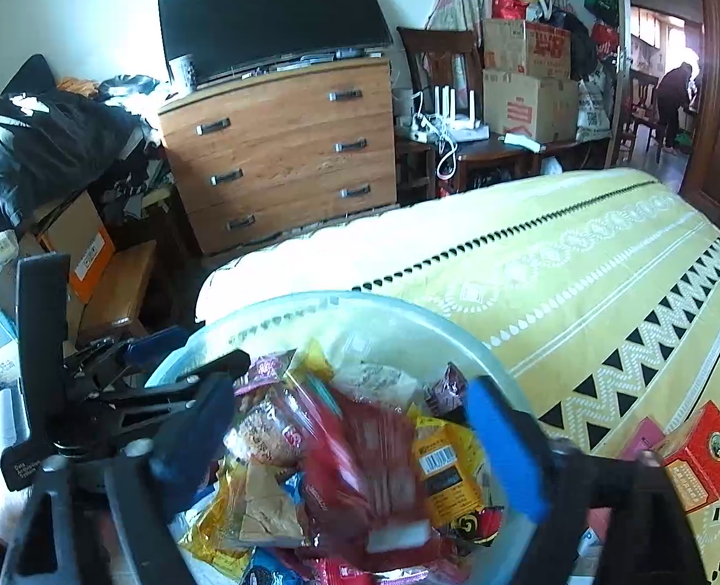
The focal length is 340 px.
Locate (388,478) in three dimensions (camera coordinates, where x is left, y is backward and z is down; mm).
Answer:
(-19, -191, 119)

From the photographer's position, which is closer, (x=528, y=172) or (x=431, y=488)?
(x=431, y=488)

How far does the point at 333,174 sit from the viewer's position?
111.2 centimetres

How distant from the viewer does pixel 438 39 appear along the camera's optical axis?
1.190 metres

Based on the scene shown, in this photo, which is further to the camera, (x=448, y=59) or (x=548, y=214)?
(x=448, y=59)

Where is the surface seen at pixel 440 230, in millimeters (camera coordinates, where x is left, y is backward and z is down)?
(-149, -600, -115)

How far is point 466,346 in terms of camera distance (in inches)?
11.27

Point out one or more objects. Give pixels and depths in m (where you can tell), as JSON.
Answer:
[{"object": "doorway", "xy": [673, 101]}, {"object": "red box", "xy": [703, 450]}, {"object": "blurred red packet", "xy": [371, 455], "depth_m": 0.203}, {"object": "clear plastic bowl", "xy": [355, 300]}, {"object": "yellow packet", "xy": [447, 466], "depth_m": 0.212}]

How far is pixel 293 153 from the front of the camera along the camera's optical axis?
1.013 m

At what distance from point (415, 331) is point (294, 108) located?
2.929ft

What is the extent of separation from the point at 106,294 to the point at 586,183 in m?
1.320

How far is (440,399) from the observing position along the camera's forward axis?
0.280 metres

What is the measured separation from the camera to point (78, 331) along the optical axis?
2.000 ft

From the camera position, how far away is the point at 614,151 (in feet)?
4.714

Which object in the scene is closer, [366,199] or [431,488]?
[431,488]

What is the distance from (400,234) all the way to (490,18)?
55.64 inches

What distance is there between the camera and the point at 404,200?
1.329 meters

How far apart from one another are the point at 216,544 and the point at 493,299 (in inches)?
18.33
